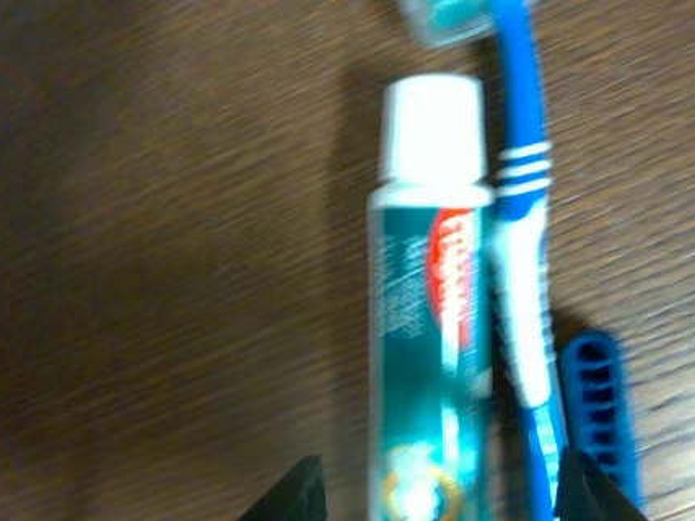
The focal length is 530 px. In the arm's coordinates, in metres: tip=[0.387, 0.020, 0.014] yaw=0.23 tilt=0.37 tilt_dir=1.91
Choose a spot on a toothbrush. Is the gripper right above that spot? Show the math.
Toothbrush: pixel (518, 236)
Where the gripper would land: (422, 472)
Offset right in the image ≈ 0.019 m
Offset up in the image ≈ 0.045 m
Image right, in the arm's axes = (cos(yaw), sin(yaw)) = (cos(0.23), sin(0.23)) = (0.974, 0.228)
Image up, in the arm's axes = (-sin(yaw), cos(yaw)) = (-0.228, 0.974)
Move = offset right × image right + offset up × image up = 0.019 × (0.974, 0.228) + 0.045 × (-0.228, 0.974) = (0.008, 0.048) m
Target = tip + move = (0.387, 0.020) + (0.008, 0.048) = (0.395, 0.068) m
Distance to move = √(0.008² + 0.048²) = 0.049 m
Lined up (within 0.02 m)? 0.049 ≥ 0.02, so no
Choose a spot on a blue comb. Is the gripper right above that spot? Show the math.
Blue comb: pixel (594, 376)
Where the gripper would land: (422, 472)
Offset right in the image ≈ 0.035 m
Offset up in the image ≈ 0.018 m
Image right, in the arm's axes = (cos(yaw), sin(yaw)) = (cos(0.23), sin(0.23)) = (0.974, 0.228)
Image up, in the arm's axes = (-sin(yaw), cos(yaw)) = (-0.228, 0.974)
Move = offset right × image right + offset up × image up = 0.035 × (0.974, 0.228) + 0.018 × (-0.228, 0.974) = (0.030, 0.026) m
Target = tip + move = (0.387, 0.020) + (0.030, 0.026) = (0.417, 0.046) m
Distance to move = √(0.030² + 0.026²) = 0.040 m
Lined up (within 0.02 m)? 0.040 ≥ 0.02, so no
